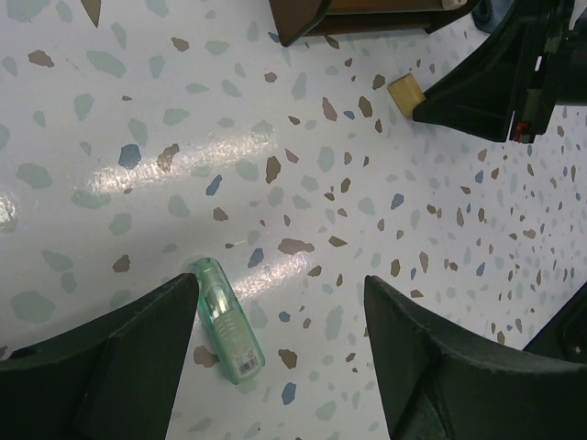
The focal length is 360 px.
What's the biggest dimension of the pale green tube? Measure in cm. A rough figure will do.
Around 8 centimeters long.
